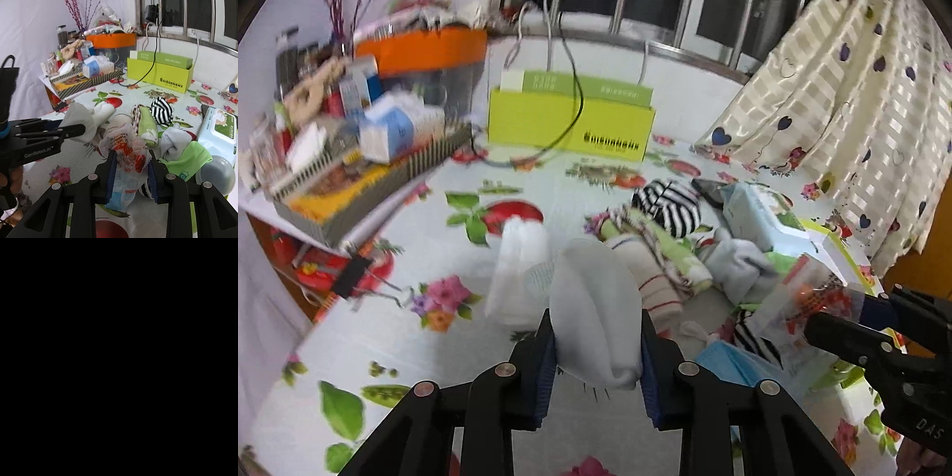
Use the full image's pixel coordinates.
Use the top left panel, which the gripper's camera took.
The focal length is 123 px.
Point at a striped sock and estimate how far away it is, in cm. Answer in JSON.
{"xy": [161, 112], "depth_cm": 26.3}
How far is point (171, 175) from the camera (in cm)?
7.8
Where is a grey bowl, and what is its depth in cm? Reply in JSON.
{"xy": [217, 172], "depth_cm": 13.7}
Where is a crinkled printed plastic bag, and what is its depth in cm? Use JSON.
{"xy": [128, 145], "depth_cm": 12.2}
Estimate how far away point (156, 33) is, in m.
0.52
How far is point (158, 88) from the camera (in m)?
0.46
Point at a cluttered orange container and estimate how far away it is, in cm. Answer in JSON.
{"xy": [111, 40], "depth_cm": 51.2}
